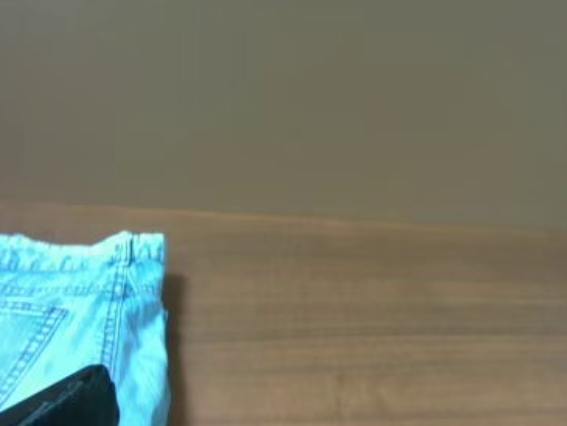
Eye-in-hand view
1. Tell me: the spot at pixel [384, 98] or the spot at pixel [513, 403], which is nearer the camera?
the spot at pixel [513, 403]
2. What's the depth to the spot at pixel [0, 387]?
14.9 inches
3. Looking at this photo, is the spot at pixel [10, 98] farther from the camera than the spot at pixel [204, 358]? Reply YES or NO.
YES
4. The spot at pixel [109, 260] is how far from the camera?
19.7 inches
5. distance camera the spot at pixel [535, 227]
27.8 inches
